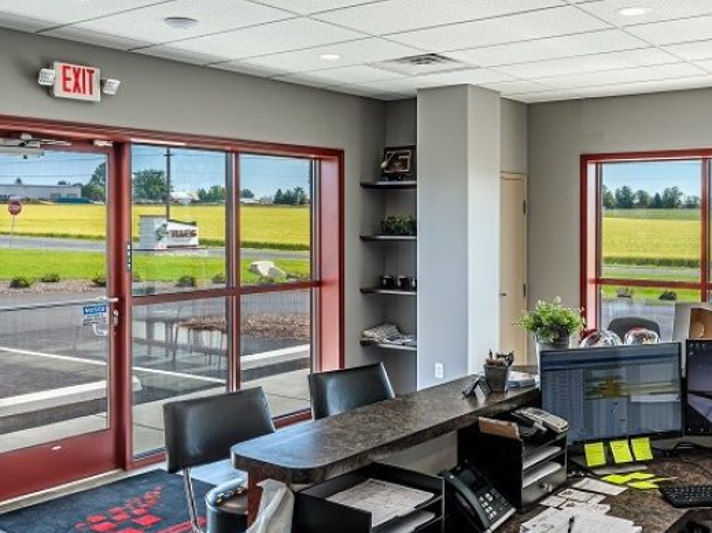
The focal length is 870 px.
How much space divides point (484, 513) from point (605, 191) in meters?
5.36

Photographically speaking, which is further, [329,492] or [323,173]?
[323,173]

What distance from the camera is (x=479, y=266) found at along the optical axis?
6474 mm

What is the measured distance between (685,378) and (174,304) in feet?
12.4

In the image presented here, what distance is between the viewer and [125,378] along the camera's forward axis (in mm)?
5633

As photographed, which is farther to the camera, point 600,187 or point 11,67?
point 600,187

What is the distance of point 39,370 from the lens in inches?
211

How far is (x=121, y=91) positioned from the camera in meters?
5.39

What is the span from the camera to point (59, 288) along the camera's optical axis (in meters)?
5.44

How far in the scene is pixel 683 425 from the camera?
3188 mm

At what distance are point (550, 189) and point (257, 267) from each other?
103 inches

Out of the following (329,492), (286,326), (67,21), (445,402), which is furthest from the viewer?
(286,326)

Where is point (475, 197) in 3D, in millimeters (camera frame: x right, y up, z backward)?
(877, 495, -6388)

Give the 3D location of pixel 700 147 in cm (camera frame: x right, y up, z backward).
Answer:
(266, 92, -671)

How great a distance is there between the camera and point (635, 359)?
3092 mm

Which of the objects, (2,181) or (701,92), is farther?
(701,92)

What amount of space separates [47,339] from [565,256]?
13.8ft

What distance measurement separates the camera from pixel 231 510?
330 centimetres

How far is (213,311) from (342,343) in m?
1.15

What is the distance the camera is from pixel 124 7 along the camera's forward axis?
426 cm

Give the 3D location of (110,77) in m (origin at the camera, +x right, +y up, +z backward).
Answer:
(-1.46, 1.12, -5.32)

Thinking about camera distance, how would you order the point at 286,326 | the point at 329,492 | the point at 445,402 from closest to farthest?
the point at 329,492
the point at 445,402
the point at 286,326

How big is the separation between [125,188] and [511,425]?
373 cm
